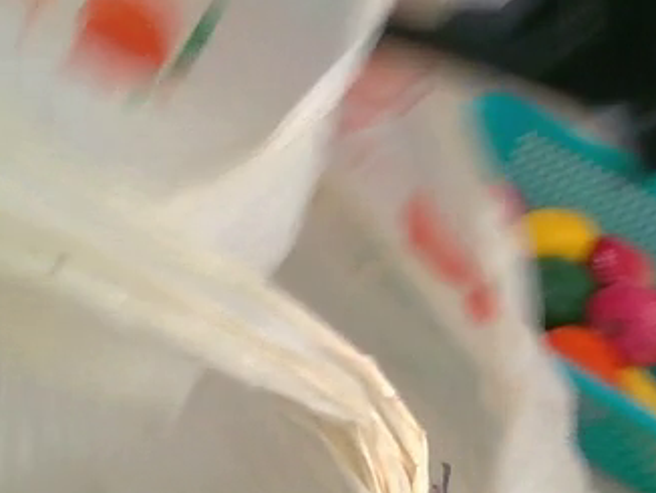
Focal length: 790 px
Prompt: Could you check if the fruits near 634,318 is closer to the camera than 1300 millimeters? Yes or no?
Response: Yes.

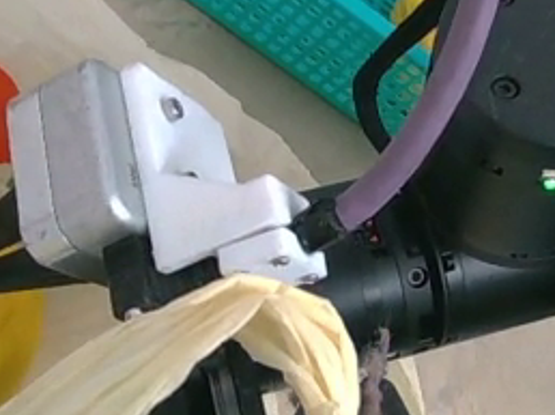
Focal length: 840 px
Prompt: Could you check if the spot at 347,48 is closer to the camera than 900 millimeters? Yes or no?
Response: Yes.

